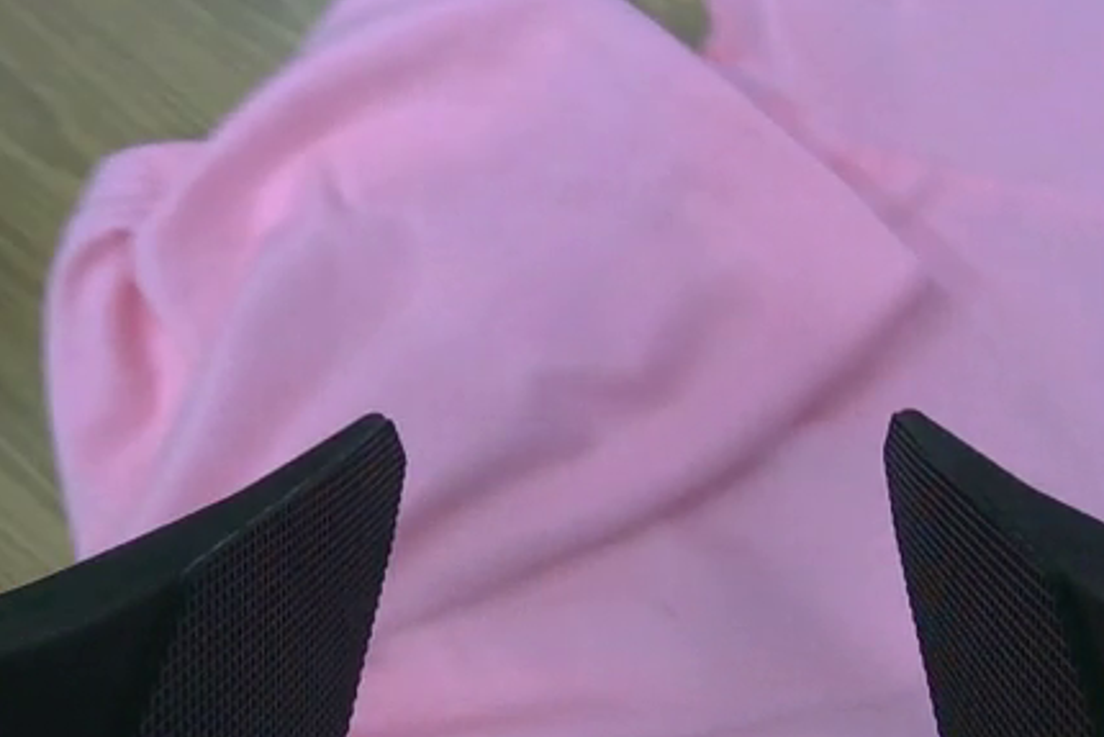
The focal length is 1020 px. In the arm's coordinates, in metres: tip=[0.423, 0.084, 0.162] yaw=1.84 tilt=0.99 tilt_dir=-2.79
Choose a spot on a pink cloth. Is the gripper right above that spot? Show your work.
Pink cloth: pixel (1056, 145)
Where the gripper would land: (721, 426)
Gap right in the image: about 0.096 m
Gap up in the image: about 0.078 m
Image right, in the arm's axes = (cos(yaw), sin(yaw)) = (cos(1.84), sin(1.84)) = (-0.266, 0.964)
Image up, in the arm's axes = (-sin(yaw), cos(yaw)) = (-0.964, -0.266)
Move = gap right * image right + gap up * image up = 0.096 * (-0.266, 0.964) + 0.078 * (-0.964, -0.266) = (-0.101, 0.072) m
Target = tip + move = (0.423, 0.084) + (-0.101, 0.072) = (0.322, 0.156) m
Length of the move = sqrt((-0.101)^2 + 0.072^2) = 0.124 m
Lined up (within 0.02 m)? 0.124 >= 0.02, so no
